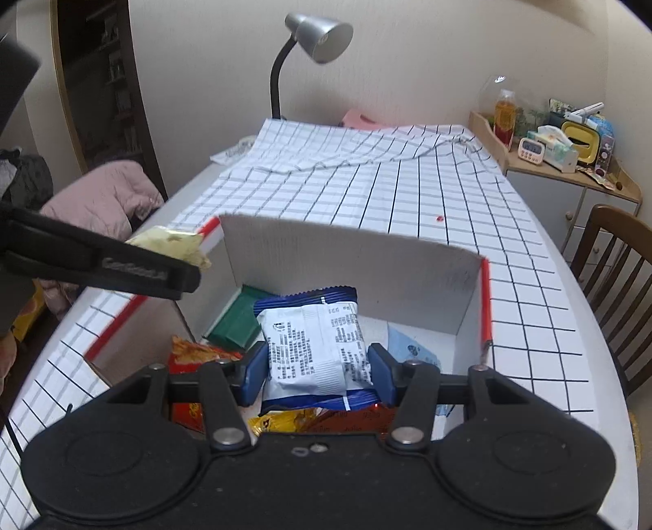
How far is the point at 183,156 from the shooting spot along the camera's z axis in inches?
44.30

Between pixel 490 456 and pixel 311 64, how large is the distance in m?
1.10

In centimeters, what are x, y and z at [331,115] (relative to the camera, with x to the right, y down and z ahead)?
(3.6, -57.0, 96.0)

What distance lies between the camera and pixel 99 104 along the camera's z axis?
7.396 feet

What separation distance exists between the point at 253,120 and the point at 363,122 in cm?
40.0

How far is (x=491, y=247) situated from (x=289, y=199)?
0.38 m

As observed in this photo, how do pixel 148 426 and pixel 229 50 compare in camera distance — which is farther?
pixel 229 50

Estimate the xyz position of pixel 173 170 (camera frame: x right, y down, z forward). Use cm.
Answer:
(-65.0, -47.5, 117.3)

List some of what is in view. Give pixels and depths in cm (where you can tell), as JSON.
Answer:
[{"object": "cluttered wooden shelf", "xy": [570, 171], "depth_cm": 62.5}, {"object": "box", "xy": [354, 261], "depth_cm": 29.8}, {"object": "light blue packet", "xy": [411, 350], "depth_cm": 25.0}, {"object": "yellow bag", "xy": [175, 244], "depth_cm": 16.8}, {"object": "green packet", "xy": [236, 322], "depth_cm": 33.2}, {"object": "wooden chair", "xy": [611, 265]}]

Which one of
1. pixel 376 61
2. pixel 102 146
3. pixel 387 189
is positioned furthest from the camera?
pixel 102 146

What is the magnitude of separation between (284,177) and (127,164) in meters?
0.72

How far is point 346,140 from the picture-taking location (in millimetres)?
798

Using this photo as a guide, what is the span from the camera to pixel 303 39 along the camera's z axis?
59.0 centimetres

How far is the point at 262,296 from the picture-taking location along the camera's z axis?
0.36m

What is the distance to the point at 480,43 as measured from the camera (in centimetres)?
66.7

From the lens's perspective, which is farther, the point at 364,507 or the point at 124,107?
the point at 124,107

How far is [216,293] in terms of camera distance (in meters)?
0.34

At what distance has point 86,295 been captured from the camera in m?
0.40
